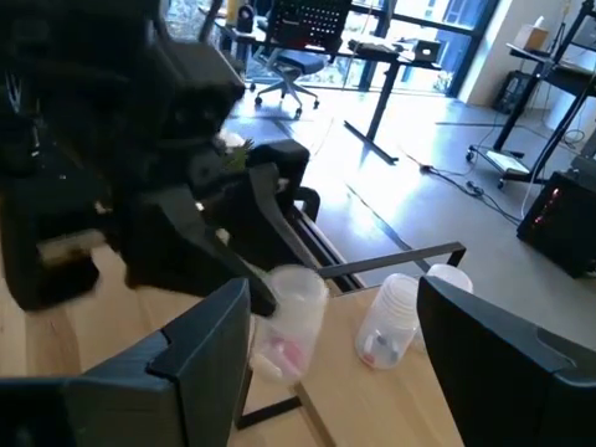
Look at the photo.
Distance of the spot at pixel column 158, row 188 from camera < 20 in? Yep
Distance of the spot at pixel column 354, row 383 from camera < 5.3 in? Nope
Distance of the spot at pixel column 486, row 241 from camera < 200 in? Yep
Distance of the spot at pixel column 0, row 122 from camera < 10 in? Nope
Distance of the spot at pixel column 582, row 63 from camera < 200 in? Yep
